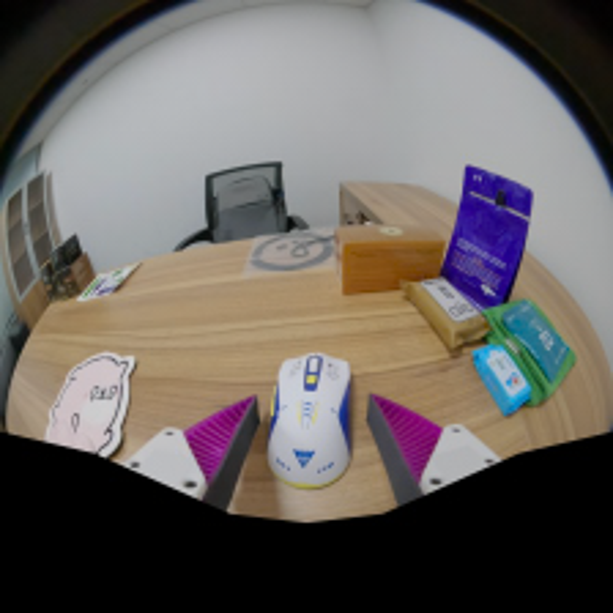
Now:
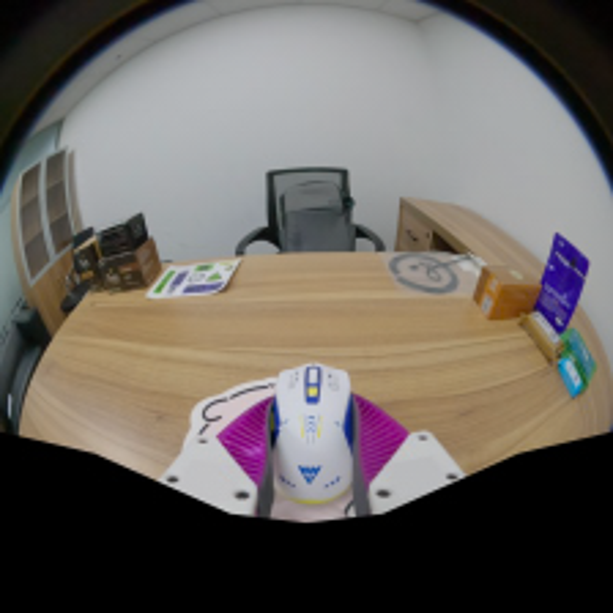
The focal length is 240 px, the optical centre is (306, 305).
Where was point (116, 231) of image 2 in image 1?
[61, 250]
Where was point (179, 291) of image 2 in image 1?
[95, 293]
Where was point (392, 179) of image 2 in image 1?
[340, 166]
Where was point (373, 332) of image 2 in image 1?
[189, 314]
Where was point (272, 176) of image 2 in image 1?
[210, 179]
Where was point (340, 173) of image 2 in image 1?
[275, 167]
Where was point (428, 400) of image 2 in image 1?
[193, 382]
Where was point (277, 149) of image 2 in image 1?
[223, 151]
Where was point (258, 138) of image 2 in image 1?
[205, 143]
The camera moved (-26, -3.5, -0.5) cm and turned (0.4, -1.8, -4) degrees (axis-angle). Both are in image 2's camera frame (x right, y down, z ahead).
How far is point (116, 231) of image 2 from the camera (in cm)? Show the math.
Match in image 1: (61, 250)
Lens distortion: too large to triangulate
Estimated depth ≈ 38.6 cm
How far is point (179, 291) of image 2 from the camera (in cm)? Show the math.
Match in image 1: (95, 293)
Lens distortion: too large to triangulate
Estimated depth ≈ 44.7 cm
